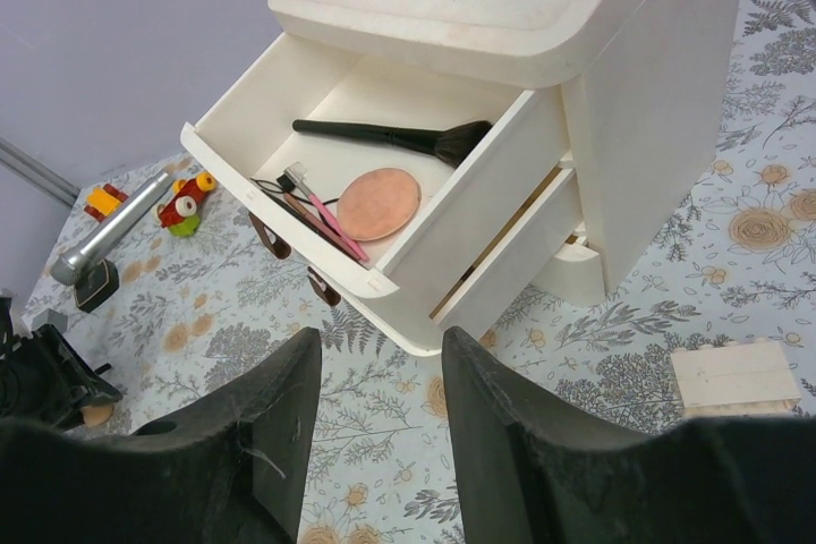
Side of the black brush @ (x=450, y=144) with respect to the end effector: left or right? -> Going by the photo, right.
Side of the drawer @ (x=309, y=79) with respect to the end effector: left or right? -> Going by the photo, left.
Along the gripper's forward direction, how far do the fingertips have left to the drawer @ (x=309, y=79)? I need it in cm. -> 31.8 cm more.
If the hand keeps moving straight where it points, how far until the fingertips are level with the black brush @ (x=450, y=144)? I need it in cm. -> It's 19.1 cm.
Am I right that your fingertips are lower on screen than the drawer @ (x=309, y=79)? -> Yes.
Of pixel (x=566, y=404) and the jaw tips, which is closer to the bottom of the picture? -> Pixel (x=566, y=404) is closer to the bottom edge than the jaw tips.
